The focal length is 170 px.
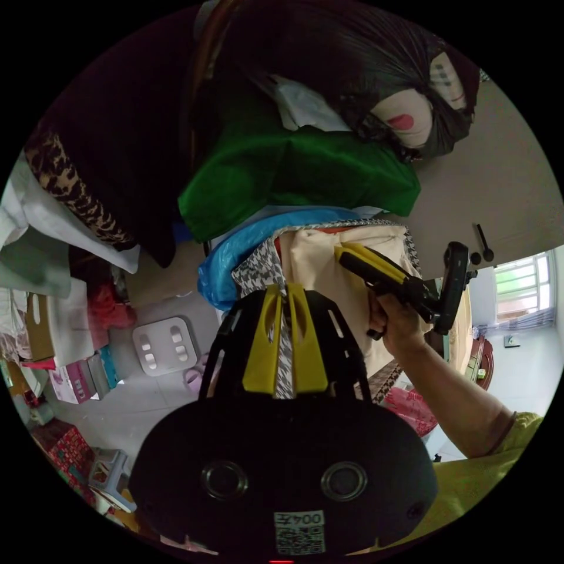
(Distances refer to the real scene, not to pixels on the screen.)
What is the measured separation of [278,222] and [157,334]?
110.4cm

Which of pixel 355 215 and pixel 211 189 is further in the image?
pixel 355 215

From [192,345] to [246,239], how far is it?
96.7cm

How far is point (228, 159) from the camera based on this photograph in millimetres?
186

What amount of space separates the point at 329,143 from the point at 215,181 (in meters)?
0.208

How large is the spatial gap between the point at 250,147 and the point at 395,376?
2.039 feet

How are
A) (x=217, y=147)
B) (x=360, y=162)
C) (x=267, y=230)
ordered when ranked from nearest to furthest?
(x=217, y=147)
(x=360, y=162)
(x=267, y=230)

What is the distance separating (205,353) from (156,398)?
57.2 centimetres

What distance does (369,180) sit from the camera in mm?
311

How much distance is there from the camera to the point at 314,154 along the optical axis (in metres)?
0.226

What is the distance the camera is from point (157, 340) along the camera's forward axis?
901mm

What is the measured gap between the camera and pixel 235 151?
17.9 cm

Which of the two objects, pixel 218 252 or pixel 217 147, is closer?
pixel 217 147

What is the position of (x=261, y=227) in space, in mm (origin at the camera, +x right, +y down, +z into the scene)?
(-58, -149, 386)

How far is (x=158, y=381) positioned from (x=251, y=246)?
1.225 m

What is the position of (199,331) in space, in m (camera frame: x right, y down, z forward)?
(-0.591, 0.298, 1.028)

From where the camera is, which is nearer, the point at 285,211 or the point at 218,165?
the point at 218,165

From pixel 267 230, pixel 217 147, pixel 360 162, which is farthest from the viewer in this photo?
pixel 267 230

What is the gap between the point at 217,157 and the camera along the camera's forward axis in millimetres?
175

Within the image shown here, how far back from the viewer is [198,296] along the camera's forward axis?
1.032 meters

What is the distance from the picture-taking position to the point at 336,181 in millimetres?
303

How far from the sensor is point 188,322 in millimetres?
1005

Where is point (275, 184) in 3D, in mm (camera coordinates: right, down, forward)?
(-19, -203, 291)
